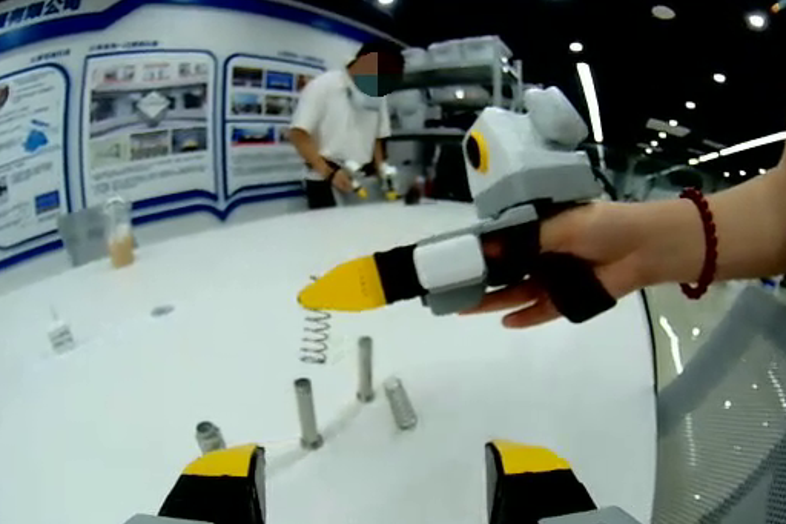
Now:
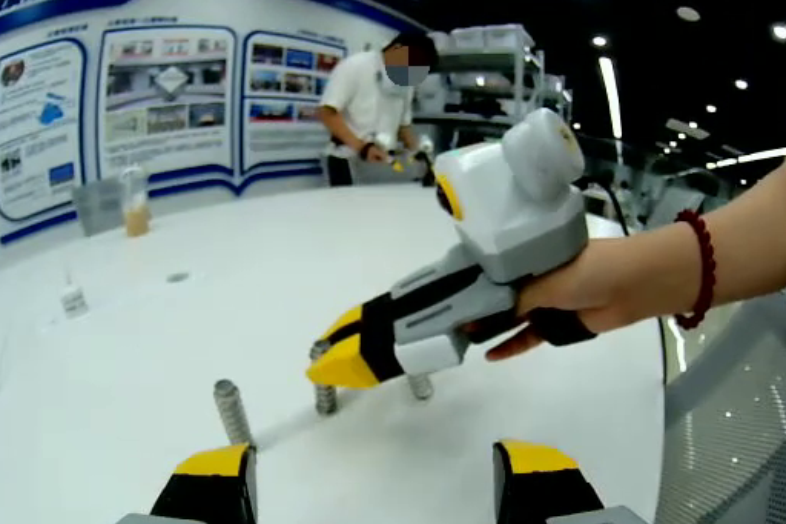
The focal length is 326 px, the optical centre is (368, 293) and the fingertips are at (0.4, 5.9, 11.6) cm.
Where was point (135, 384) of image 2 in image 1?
[123, 423]
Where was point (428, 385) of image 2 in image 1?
[410, 415]
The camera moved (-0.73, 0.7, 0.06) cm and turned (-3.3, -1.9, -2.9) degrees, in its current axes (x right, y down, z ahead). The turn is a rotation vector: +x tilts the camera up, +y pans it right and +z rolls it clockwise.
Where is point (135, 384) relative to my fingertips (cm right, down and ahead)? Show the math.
Match in image 1: (123, 423)
Lens distortion: too large to triangulate
Estimated depth ~ 22.5 cm
Right of the camera ~ -20.5 cm
Down from the camera ~ 8.0 cm
Offset = (right, down, depth) - fingertips = (-20.5, 8.0, 22.5) - (0.4, 5.9, 11.6) = (-20.9, 2.1, 10.9) cm
Is that point where the fingertips would close? no
